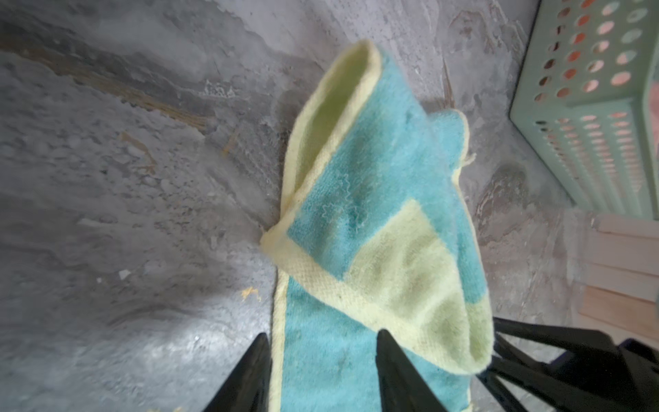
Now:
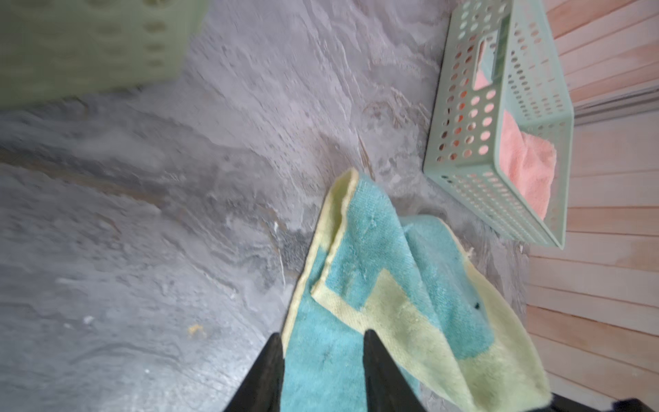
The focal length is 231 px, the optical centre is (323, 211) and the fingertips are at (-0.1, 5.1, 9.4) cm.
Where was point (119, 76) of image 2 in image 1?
out of view
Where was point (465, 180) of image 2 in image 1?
[572, 126]
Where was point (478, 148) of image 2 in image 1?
[610, 77]
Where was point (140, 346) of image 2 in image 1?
[187, 309]
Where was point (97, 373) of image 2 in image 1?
[140, 338]
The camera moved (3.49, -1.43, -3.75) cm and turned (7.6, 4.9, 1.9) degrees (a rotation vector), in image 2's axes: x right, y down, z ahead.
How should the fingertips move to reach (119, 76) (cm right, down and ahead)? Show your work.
Match in image 1: out of view, so can't triangulate
Depth ≈ 11.0 cm
Right of the camera ≈ -9.7 cm
Down from the camera ≈ -6.1 cm
From the fingertips = (right, down, depth) - fingertips = (-9.7, -6.1, 11.0) - (-0.1, 5.1, 9.4) = (-9.6, -11.2, 1.6) cm
Between the fingers? no
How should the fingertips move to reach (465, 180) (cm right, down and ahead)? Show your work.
Match in image 1: (572, 126)
Lens distortion: small
Corrected for the turn = (572, 126) rotated by (-7.6, -4.9, -1.9) degrees = (523, 158)
Parallax in x = 523 - 465 = 58 px
Pixels from centre = 523 - 323 = 200 px
Depth = (focal length · move right - pixels from centre · move ahead) / parallax = (231 · 3.49 - 200 · (-3.75)) / 58 = (806.19 - (-750)) / 58 = 1556.19 / 58 = 26.8 cm
Right of the camera = (x - centre x) · depth / focal length = (465 - 323) · 26.8 / 231 = 16.5 cm
Down from the camera = (y - centre y) · depth / focal length = (180 - 211) · 26.8 / 231 = -3.6 cm
From the fingertips = (right, down, depth) - fingertips = (16.5, -3.6, 26.8) - (-0.1, 5.1, 9.4) = (16.6, -8.7, 17.4) cm
Between the fingers? no
